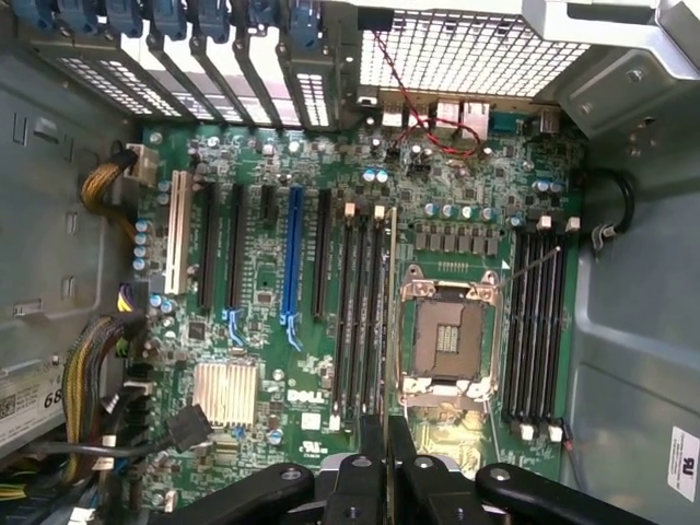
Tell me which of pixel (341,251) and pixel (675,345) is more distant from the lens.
Pixel (341,251)
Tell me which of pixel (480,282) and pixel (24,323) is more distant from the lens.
Pixel (480,282)
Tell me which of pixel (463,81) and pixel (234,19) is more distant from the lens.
Pixel (463,81)
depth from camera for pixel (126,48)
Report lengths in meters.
0.205 meters
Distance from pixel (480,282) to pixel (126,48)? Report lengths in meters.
0.258 meters
